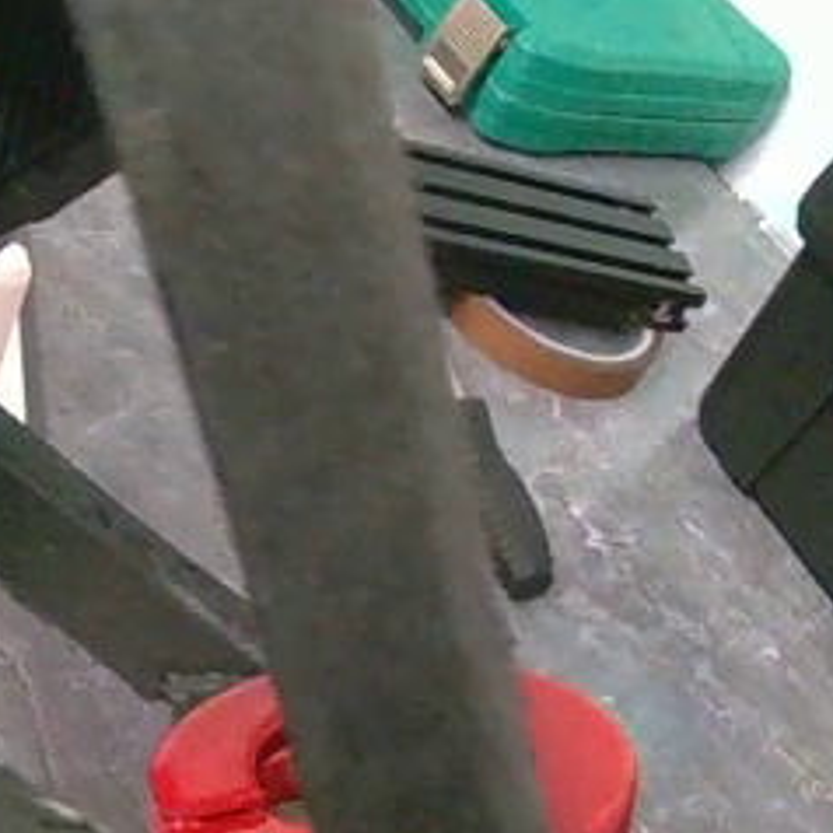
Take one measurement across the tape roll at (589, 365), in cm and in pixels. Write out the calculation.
Physical size ≈ 6.9 cm
Edges: (465, 335), (647, 370)
Size in pixels = √((647 - 465)² + (370 - 335)²) = 185 px
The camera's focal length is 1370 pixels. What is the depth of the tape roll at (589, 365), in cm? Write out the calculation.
Distance = focal length × physical size / size in pixels = 1370 × 6.9 / 185 = 51.1 cm
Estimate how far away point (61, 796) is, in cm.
30.2
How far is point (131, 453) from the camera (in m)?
0.382
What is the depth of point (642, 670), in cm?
40.8
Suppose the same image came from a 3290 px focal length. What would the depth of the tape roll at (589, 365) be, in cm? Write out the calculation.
Distance = focal length × physical size / size in pixels = 3290 × 6.9 / 185 = 122.7 cm
